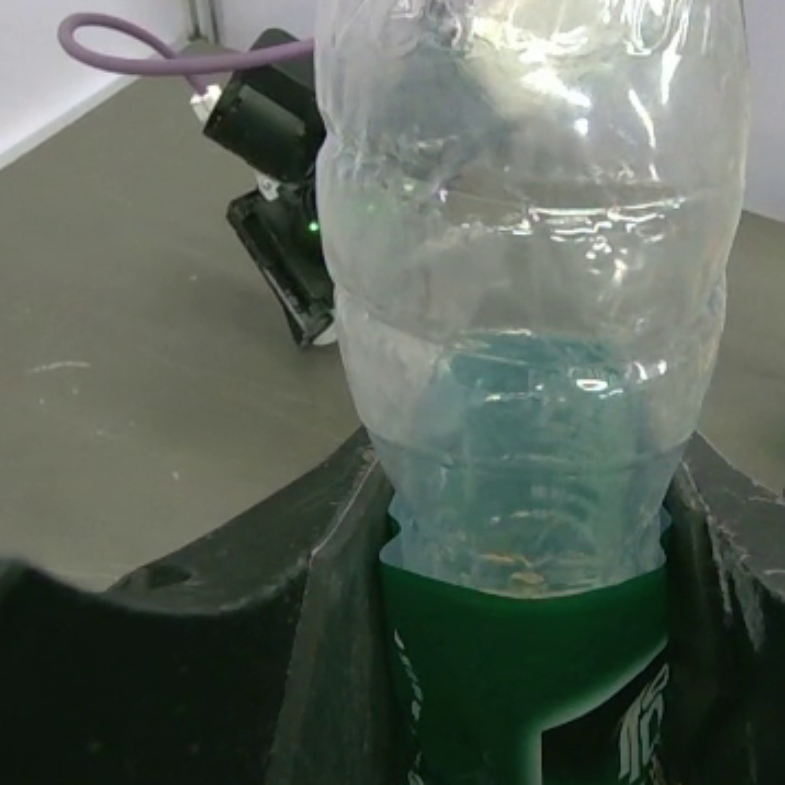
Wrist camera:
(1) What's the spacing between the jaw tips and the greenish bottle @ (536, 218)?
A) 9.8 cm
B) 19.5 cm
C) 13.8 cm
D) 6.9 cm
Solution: D
